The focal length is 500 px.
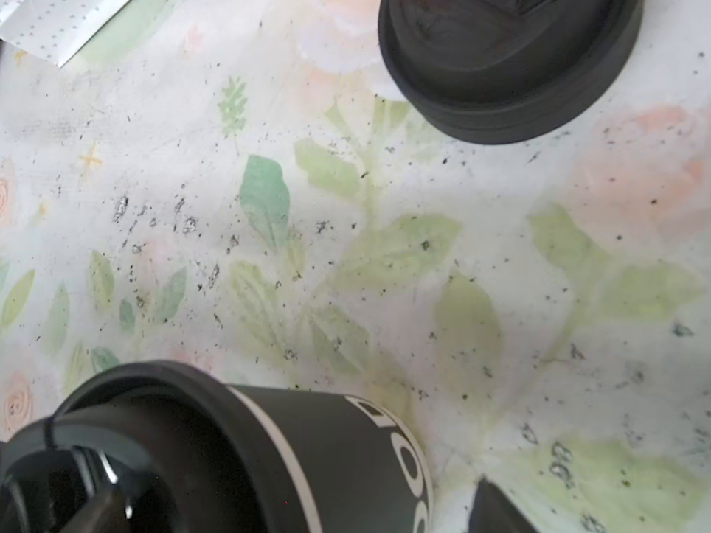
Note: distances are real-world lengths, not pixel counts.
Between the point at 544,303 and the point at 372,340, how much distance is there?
6.9cm

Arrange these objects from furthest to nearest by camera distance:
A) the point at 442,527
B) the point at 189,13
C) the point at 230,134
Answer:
the point at 189,13 → the point at 230,134 → the point at 442,527

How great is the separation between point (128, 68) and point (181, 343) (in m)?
0.19

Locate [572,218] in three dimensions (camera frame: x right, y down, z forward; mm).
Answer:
(75, -17, 185)

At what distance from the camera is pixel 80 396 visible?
0.12m

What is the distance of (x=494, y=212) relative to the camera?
0.648 feet

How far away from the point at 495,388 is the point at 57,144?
35.7 centimetres

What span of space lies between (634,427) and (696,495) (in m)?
0.02

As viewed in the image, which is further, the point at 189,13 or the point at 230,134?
the point at 189,13

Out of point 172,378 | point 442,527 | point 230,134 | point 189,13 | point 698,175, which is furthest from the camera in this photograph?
point 189,13

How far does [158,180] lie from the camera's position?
0.973 ft

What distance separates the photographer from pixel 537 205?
0.19 m

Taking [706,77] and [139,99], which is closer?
[706,77]

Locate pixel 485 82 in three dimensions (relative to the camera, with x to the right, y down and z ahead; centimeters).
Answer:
(4.3, -5.8, 16.9)

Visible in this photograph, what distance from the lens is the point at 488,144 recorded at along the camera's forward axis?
20.1 cm

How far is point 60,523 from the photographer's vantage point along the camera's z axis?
4.46 inches

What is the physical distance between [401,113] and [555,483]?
0.472 ft

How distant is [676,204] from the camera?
171 mm

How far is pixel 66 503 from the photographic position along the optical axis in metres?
0.11

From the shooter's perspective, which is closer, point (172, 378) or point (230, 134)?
point (172, 378)

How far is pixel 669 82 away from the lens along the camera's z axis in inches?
6.89

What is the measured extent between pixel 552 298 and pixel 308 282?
10.3cm

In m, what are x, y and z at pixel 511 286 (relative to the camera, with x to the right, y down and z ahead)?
(0.056, 0.006, 0.192)
